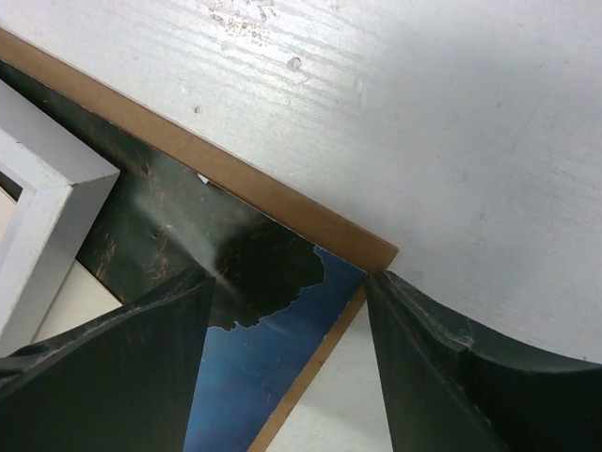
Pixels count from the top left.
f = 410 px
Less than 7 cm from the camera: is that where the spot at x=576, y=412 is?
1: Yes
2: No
1: Yes
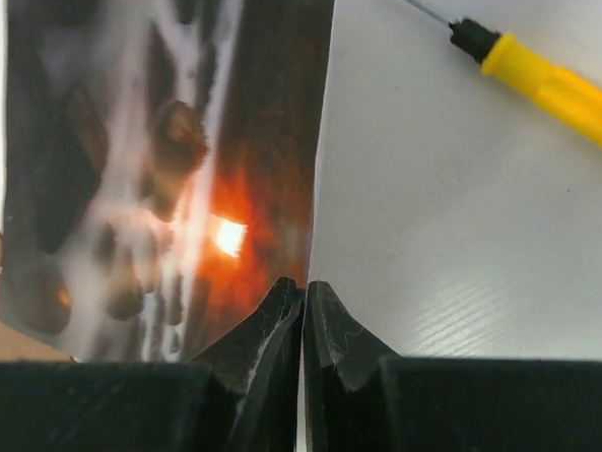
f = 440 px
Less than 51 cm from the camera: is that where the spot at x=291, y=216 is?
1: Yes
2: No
1: Yes
